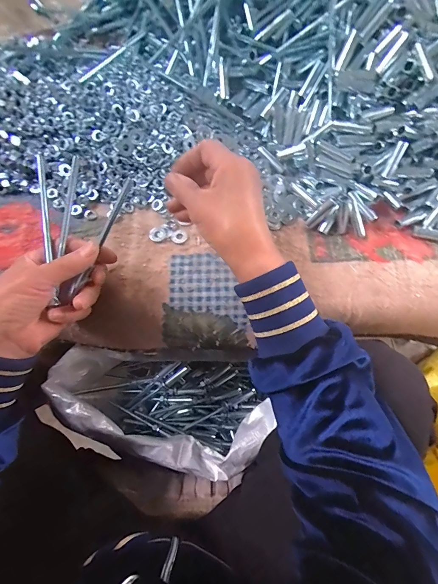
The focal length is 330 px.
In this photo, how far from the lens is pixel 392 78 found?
0.362 m

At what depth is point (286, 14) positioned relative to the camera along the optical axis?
39.4 cm

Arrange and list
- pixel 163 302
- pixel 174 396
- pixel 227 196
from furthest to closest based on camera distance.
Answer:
pixel 174 396 > pixel 163 302 > pixel 227 196

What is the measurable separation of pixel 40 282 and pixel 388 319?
0.358 m

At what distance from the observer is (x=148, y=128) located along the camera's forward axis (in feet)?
1.239

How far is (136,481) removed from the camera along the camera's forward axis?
482 millimetres

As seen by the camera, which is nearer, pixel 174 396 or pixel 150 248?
pixel 150 248

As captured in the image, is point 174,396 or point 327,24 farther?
point 174,396

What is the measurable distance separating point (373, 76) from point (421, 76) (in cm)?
4.8

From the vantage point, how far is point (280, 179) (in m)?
0.396

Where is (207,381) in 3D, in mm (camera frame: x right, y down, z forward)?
(-19, 144, 524)

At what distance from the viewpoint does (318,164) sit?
1.248ft

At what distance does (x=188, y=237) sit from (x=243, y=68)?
0.245 metres

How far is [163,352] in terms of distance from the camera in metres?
0.431

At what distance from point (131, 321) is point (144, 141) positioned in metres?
0.207

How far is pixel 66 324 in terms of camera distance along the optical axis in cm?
30.7

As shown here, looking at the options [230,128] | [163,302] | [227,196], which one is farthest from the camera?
[230,128]

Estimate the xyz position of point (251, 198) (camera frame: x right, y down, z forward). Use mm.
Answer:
(27, -77, 267)

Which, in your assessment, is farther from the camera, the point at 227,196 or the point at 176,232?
the point at 176,232

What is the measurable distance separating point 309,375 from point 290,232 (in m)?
0.195

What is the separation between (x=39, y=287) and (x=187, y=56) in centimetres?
35.1

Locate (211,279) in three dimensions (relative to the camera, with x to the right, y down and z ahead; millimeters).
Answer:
(-9, -14, 354)

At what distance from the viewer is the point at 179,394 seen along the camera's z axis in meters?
0.511
